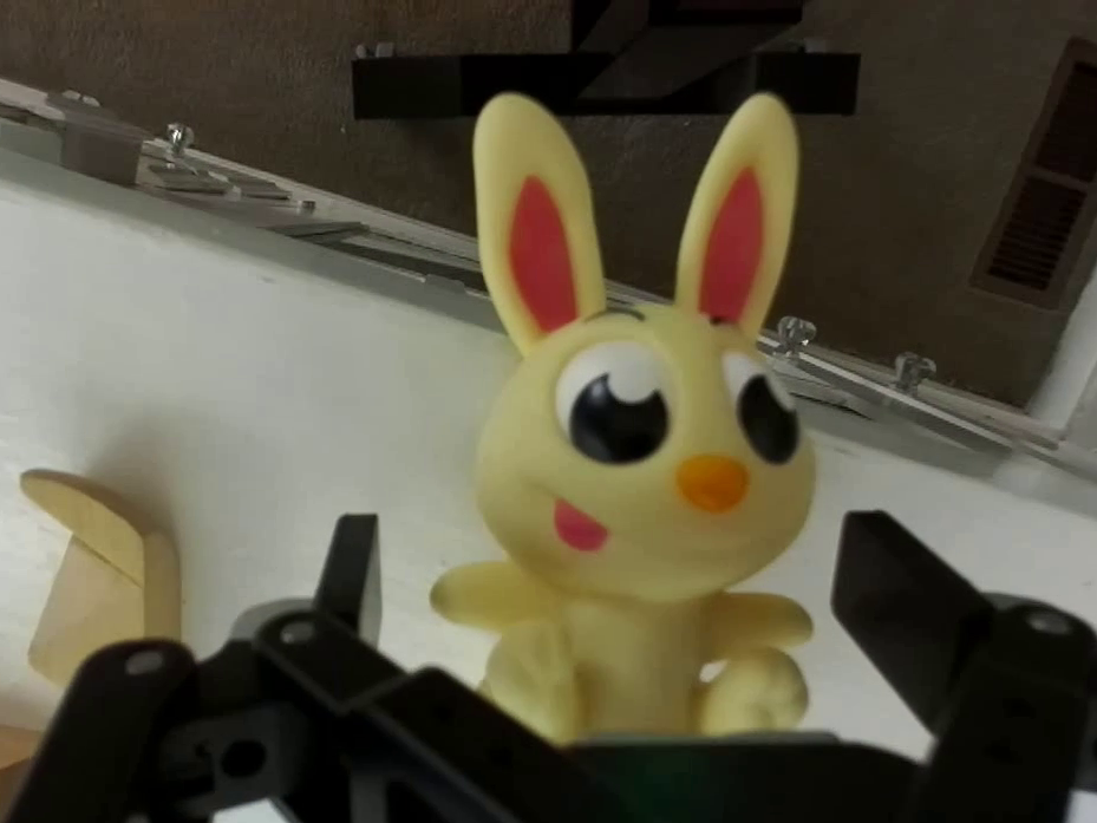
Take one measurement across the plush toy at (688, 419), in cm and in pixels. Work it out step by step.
Physical size ≈ 4.8 cm
Opposite edges: (491, 414), (800, 423)
Size in the image = sqrt((800 - 491)^2 + (423 - 414)^2) = 309 px
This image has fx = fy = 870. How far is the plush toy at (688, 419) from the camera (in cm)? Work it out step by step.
Distance = focal length * physical size / size in the image = 870 * 4.8 / 309 = 13.5 cm
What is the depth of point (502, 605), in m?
0.15
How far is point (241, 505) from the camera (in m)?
0.18
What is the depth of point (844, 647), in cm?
18.3
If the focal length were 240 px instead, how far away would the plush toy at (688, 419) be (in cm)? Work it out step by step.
Distance = focal length * physical size / size in the image = 240 * 4.8 / 309 = 3.7 cm
